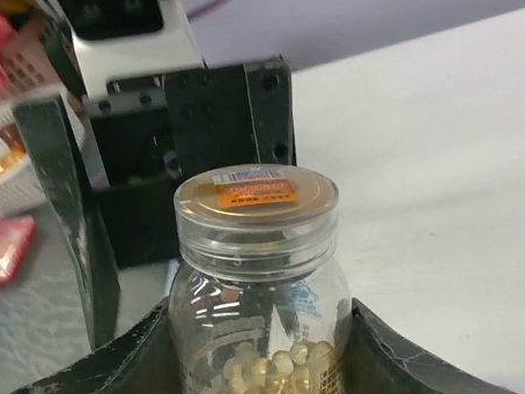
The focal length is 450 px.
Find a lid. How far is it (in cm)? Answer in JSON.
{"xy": [253, 221], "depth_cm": 9.3}
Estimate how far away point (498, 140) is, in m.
0.51
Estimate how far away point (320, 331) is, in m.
0.11
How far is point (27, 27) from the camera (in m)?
0.74
